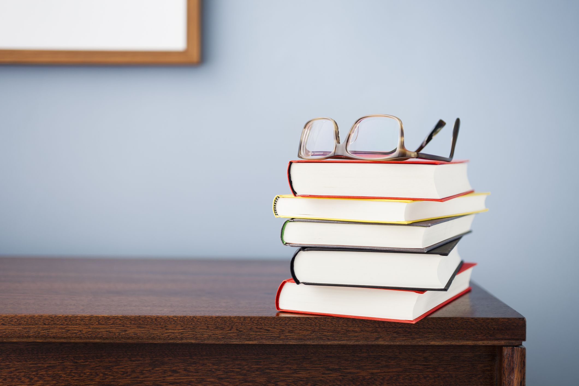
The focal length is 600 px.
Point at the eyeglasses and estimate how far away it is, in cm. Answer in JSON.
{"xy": [366, 139], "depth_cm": 61.2}
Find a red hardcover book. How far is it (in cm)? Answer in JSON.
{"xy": [364, 296], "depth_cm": 56.8}
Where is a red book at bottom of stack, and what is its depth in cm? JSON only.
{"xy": [369, 299], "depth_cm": 56.6}
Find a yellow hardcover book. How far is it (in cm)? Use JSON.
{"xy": [377, 208], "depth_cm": 55.6}
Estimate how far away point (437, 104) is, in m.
0.89
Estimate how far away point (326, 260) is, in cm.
57.6
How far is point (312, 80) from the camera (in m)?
0.90
